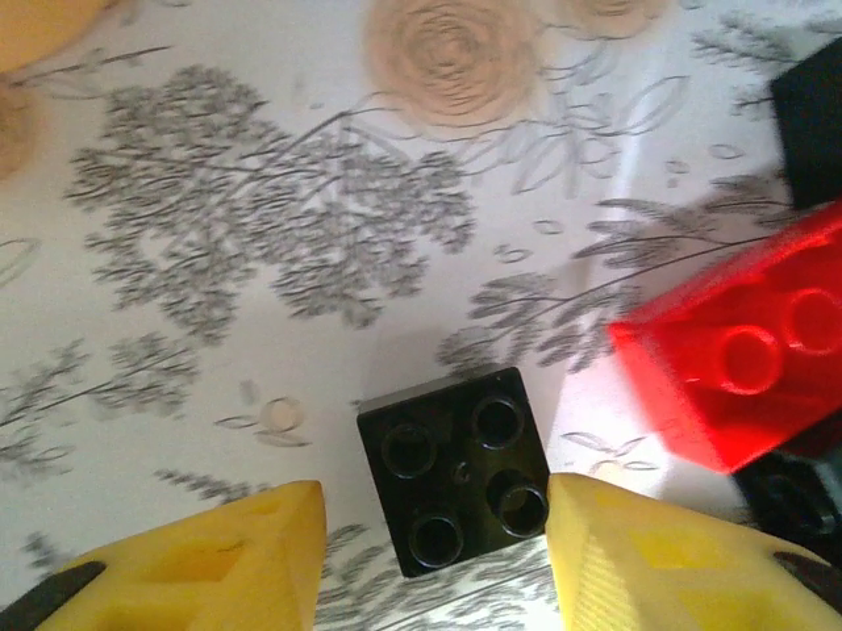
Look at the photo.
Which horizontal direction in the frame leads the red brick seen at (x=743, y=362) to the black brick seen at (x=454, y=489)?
left
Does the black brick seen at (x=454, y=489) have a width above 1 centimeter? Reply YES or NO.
YES
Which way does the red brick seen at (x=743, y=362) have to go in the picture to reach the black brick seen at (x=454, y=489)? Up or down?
down
